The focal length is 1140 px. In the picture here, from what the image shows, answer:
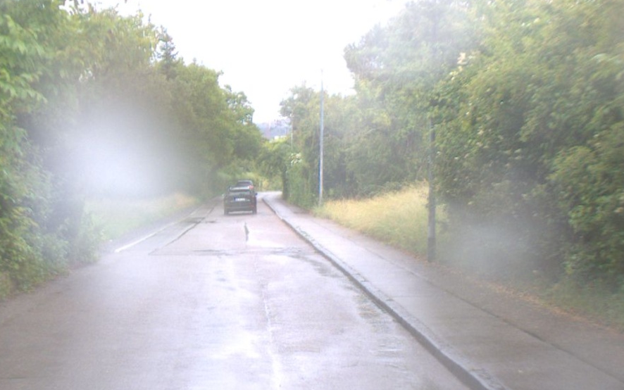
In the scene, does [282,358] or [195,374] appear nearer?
[195,374]

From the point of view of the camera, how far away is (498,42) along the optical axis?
1612 cm

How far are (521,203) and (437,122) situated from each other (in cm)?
416

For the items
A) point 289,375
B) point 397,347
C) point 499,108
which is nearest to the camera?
point 289,375

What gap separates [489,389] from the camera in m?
8.49

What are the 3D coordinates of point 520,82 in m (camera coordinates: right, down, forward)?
(2.40, -1.25, 13.25)

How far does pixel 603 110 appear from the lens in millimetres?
11599

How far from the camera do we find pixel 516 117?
47.1 ft

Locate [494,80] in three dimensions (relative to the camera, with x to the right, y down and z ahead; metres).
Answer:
(2.03, -1.22, 12.78)

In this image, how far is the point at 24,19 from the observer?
51.2ft

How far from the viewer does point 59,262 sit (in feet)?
62.0

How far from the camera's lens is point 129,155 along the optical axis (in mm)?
70121

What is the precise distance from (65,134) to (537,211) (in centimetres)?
966

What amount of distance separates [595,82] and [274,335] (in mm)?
4107

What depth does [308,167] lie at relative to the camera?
5987 centimetres

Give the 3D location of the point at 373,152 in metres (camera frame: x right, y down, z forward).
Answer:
(2.67, -1.77, 49.81)

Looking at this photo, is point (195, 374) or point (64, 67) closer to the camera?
point (195, 374)

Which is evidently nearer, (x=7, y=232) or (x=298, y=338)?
(x=298, y=338)

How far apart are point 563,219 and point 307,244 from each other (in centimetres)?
1622

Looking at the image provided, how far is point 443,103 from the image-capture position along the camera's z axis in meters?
18.8

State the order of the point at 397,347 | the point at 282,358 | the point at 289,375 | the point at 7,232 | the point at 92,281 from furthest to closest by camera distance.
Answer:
1. the point at 92,281
2. the point at 7,232
3. the point at 397,347
4. the point at 282,358
5. the point at 289,375

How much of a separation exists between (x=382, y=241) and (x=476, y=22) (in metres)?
13.4

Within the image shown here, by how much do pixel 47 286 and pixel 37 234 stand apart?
1407mm
